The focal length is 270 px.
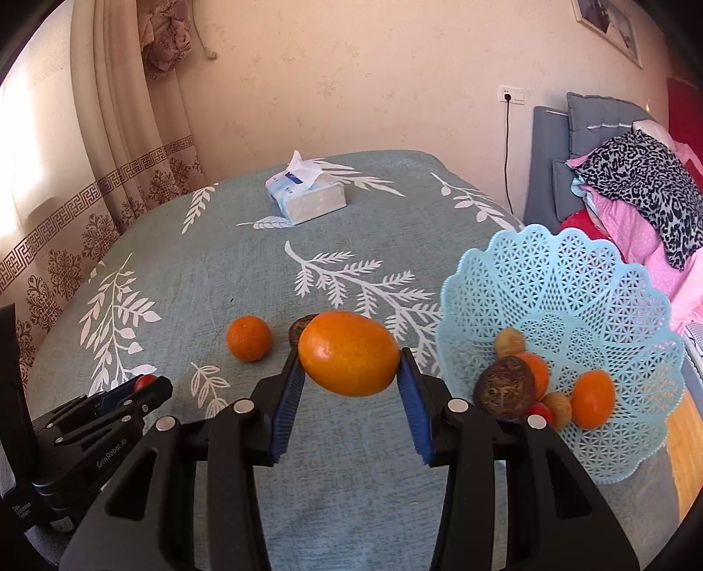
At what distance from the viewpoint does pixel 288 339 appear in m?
0.216

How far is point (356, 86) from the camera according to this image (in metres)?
0.903

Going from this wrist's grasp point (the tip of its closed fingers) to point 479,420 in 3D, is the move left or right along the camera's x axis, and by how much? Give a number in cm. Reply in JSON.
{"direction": "right", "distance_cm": 3.8}

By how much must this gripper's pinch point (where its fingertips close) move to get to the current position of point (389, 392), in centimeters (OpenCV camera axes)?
(2.9, 3.8, 5.4)

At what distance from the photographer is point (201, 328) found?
0.254m

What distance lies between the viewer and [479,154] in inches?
44.56

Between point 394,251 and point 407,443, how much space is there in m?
0.211

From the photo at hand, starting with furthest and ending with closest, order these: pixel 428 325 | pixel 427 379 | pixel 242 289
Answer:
pixel 242 289, pixel 428 325, pixel 427 379

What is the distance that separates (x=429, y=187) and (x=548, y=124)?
1.247 metres

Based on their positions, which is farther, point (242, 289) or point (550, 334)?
point (242, 289)

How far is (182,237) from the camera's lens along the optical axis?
422 mm

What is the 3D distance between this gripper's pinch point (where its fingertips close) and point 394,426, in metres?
0.073

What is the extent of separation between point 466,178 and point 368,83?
681 mm

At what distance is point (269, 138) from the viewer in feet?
3.288

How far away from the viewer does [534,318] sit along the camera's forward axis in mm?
196

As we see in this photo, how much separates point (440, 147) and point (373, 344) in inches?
50.65

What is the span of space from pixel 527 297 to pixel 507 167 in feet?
4.500

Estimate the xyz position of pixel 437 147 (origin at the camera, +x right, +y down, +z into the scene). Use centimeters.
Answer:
(42.1, -66.5, 110.5)

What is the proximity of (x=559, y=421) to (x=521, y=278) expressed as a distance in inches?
5.21

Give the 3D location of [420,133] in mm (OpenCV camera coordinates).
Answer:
(331, -707, 1059)

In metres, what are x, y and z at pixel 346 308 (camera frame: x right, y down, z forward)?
(-0.002, 0.018, 0.250)

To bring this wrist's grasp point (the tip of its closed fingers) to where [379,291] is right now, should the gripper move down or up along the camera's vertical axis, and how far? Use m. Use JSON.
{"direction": "up", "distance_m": 0.033}

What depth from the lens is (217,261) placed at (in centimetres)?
34.1

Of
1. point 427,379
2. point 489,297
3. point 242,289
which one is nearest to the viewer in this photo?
point 427,379

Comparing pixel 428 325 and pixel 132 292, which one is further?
pixel 132 292

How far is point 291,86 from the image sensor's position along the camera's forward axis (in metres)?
0.869

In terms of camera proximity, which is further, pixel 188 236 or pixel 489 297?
pixel 188 236
